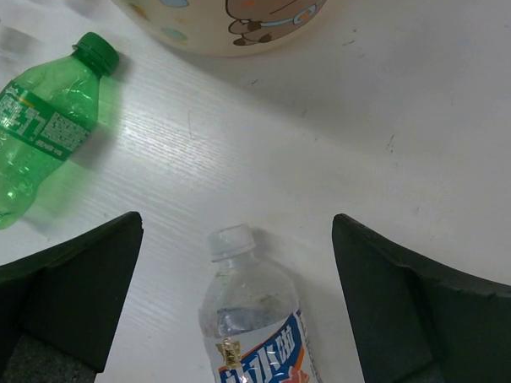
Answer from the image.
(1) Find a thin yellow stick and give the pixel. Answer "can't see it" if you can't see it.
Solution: can't see it
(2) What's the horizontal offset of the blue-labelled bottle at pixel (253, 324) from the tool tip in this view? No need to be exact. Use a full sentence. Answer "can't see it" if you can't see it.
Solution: Measured sideways from the fingers, the position of the blue-labelled bottle at pixel (253, 324) is 1 cm to the right.
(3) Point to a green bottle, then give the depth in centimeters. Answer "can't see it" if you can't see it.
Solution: (34, 138), 22 cm
